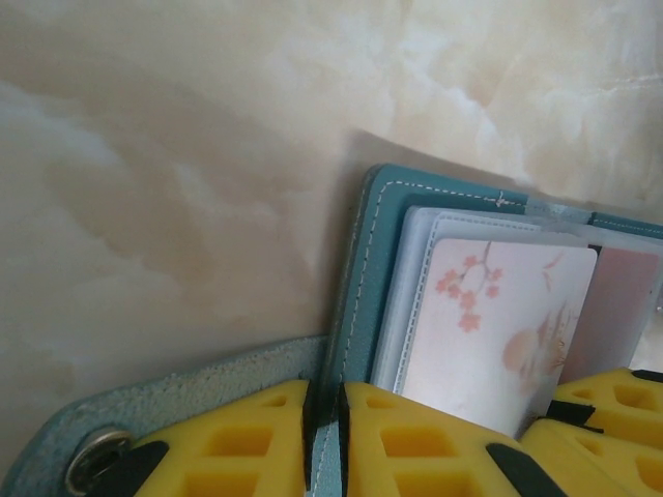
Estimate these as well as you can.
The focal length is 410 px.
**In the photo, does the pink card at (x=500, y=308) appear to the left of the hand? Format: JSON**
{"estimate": false}

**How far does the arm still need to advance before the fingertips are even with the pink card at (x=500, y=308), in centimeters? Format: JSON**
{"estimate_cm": 1.9}

